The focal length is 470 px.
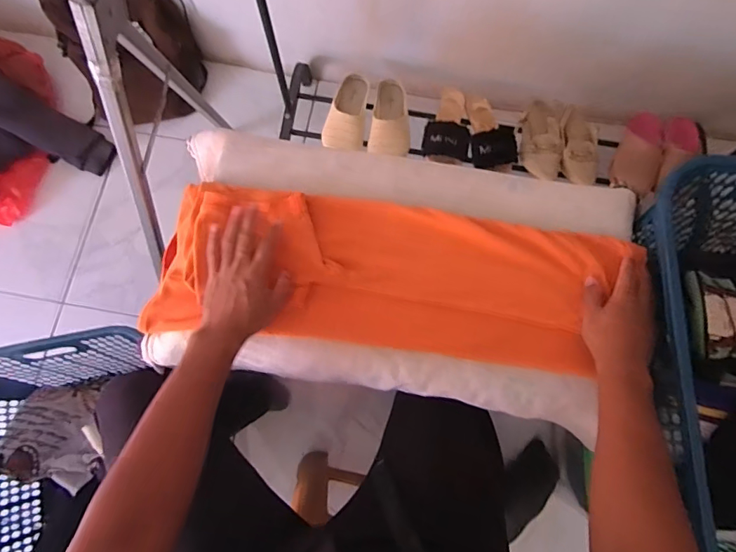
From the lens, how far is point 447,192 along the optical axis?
2.269 ft

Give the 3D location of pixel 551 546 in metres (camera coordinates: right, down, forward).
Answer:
(0.400, 0.590, 1.024)

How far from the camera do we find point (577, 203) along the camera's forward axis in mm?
676

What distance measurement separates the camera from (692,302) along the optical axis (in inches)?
29.80

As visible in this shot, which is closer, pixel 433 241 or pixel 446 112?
pixel 433 241

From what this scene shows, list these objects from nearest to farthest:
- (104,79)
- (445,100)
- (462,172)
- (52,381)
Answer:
(104,79)
(462,172)
(52,381)
(445,100)

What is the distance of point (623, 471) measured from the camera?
48.0 cm

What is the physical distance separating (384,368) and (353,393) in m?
0.589

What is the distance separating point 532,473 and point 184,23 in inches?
55.95

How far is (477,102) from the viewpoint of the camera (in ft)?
3.942

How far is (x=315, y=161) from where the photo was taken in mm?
688

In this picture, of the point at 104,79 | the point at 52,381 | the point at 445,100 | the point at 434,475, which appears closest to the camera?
the point at 104,79

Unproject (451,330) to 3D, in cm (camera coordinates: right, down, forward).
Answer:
(11.3, 7.3, 63.3)

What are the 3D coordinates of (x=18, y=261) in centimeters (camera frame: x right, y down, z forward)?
(-93.0, -3.7, 122.7)

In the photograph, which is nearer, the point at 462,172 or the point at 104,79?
the point at 104,79

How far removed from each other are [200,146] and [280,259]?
26.5 centimetres

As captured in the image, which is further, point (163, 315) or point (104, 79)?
point (163, 315)

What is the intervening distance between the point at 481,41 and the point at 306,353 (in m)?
0.969

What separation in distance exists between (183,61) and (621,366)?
1272 millimetres

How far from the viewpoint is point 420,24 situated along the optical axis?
44.88 inches

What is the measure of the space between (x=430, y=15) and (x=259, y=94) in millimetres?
604

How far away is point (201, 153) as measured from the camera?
747 mm

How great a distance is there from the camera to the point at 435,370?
2.053 feet
